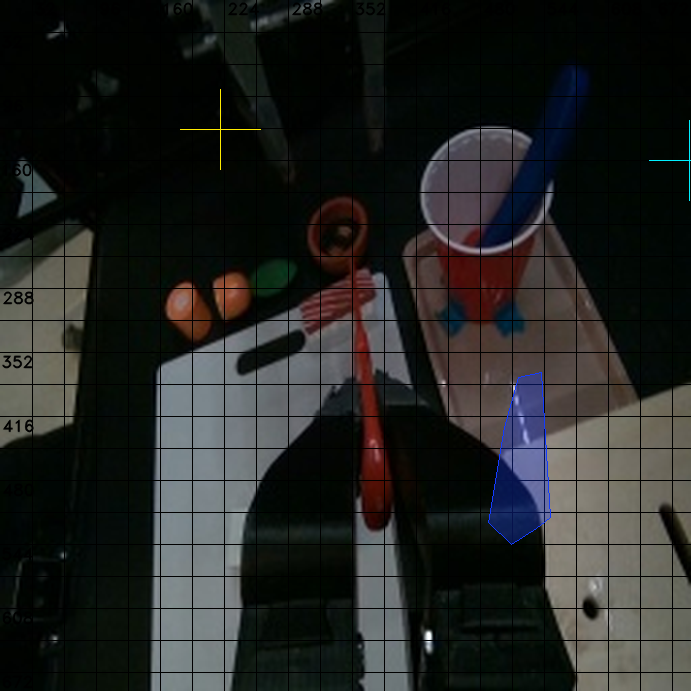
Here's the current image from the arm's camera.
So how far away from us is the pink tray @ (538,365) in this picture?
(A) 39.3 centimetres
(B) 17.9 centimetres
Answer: A
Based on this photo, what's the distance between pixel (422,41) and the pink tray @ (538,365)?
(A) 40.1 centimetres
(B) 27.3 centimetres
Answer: A
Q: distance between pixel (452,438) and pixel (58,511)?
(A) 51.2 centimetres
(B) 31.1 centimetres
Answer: A
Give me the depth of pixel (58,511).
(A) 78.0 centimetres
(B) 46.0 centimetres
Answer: B
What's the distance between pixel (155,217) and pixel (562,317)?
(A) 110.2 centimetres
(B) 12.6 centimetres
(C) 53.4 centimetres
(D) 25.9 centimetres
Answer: C
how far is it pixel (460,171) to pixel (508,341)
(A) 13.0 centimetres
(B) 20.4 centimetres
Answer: A
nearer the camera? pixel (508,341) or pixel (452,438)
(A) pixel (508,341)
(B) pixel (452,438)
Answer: B
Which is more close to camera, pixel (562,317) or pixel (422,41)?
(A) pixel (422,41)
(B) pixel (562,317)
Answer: B
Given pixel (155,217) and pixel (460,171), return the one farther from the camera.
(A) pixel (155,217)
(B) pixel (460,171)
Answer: A
